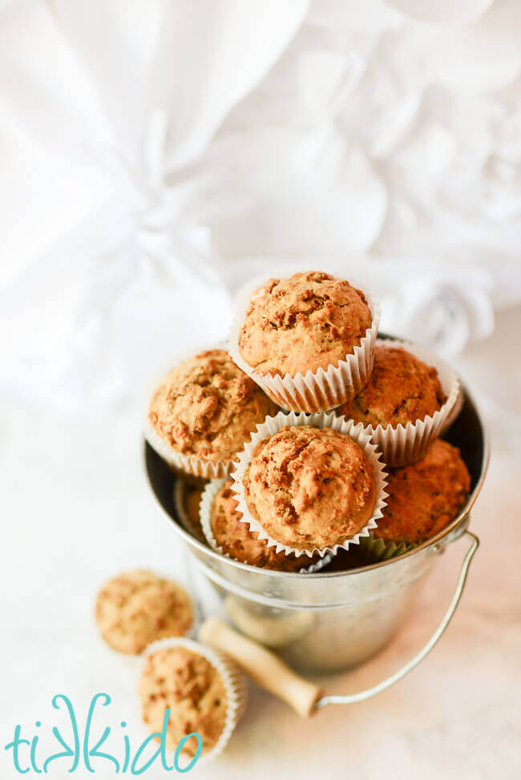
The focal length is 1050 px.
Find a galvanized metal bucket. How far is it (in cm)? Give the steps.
Pixel: (337, 594)
Edge pixels: (226, 609), (476, 544)
Apparent size = √((476 - 226)² + (609 - 544)²) = 258 px
Real size ≈ 12.6 cm
Distance = focal length × real size / apparent size = 1050 × 12.6 / 258 = 51.3 cm
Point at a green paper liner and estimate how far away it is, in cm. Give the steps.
Pixel: (384, 548)
Edge pixels: (360, 547), (417, 546)
Apparent size = √((417 - 360)² + (547 - 546)²) = 57 px
Real size ≈ 2.7 cm
Distance = focal length × real size / apparent size = 1050 × 2.7 / 57 = 49.7 cm
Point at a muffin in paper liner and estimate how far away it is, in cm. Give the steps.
Pixel: (313, 423)
Edge pixels: (235, 469), (385, 477)
Apparent size = √((385 - 235)² + (477 - 469)²) = 150 px
Real size ≈ 6.7 cm
Distance = focal length × real size / apparent size = 1050 × 6.7 / 150 = 46.9 cm
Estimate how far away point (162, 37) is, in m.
0.617
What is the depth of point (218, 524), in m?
0.495
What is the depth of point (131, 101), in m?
0.650
